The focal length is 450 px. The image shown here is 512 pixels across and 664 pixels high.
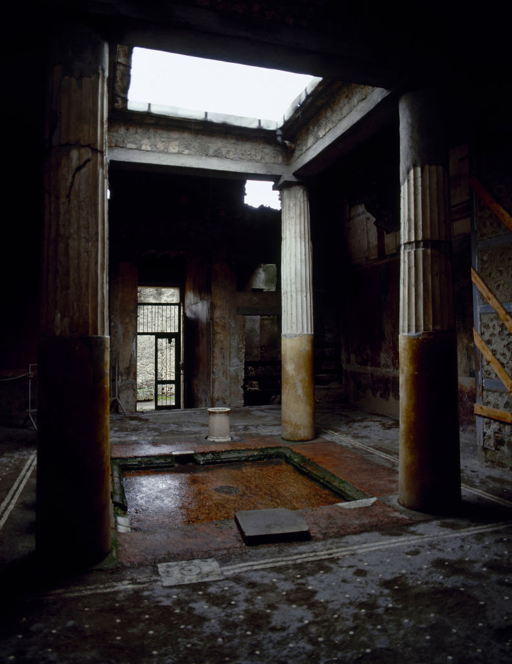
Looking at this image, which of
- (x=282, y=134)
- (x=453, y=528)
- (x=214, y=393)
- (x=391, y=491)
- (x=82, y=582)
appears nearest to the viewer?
(x=82, y=582)

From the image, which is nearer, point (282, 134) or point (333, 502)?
point (333, 502)

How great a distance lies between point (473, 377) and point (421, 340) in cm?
393

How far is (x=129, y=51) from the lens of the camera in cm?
567

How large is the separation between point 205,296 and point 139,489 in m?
6.41

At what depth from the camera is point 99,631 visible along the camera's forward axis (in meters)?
2.39

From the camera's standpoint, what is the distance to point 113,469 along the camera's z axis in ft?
18.2

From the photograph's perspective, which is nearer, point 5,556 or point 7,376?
point 5,556

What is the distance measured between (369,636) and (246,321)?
37.7ft

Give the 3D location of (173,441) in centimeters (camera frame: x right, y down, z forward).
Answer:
(-129, 171, 710)

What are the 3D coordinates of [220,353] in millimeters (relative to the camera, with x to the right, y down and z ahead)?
(-834, 513, 10727)

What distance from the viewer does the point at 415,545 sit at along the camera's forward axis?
135 inches

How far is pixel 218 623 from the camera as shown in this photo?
246 cm

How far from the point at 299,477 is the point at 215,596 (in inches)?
122

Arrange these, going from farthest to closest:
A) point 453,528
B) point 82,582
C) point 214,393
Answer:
point 214,393 > point 453,528 > point 82,582

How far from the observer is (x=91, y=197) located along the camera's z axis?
3283mm

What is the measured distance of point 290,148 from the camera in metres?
7.65

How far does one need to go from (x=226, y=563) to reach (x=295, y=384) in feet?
13.9

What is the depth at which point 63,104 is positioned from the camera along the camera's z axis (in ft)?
10.6

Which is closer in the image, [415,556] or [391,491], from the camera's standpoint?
[415,556]

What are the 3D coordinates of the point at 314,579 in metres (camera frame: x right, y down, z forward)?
(0.38, 1.60, 2.94)

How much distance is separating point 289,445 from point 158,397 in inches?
495

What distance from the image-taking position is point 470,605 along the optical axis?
8.59 ft
